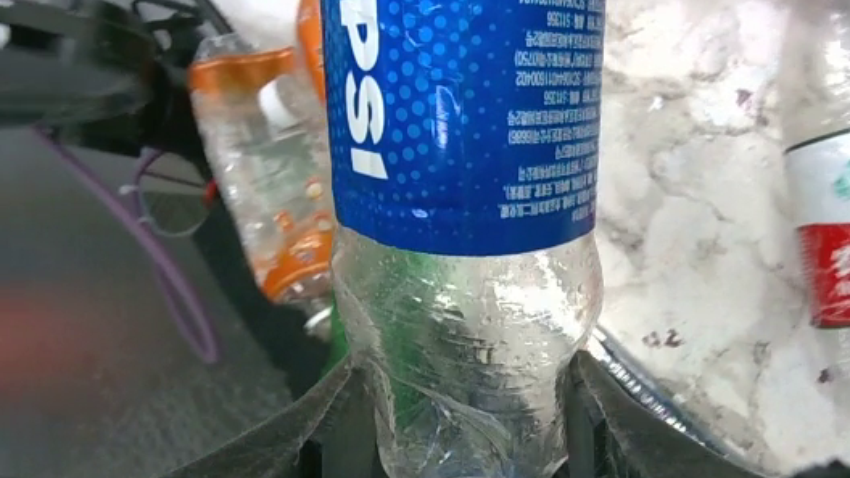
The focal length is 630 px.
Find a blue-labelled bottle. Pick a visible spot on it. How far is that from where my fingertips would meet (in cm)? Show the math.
Where the fingertips would meet: pixel (479, 361), depth: about 14.9 cm
Blue-labelled bottle: pixel (464, 0), depth: about 9.2 cm
Ahead = object depth - fingertip depth = 9.2 - 14.9 = -5.7 cm
Right of the fingertips: about 0.0 cm
Down from the fingertips: about -6.0 cm
Distance = sqrt(ahead^2 + right^2 + down^2) = sqrt((-5.7)^2 + 0.0^2 + (-6.0)^2) = 8.3 cm
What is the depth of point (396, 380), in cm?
12.4
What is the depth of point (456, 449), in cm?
12.9
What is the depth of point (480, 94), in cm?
9.7
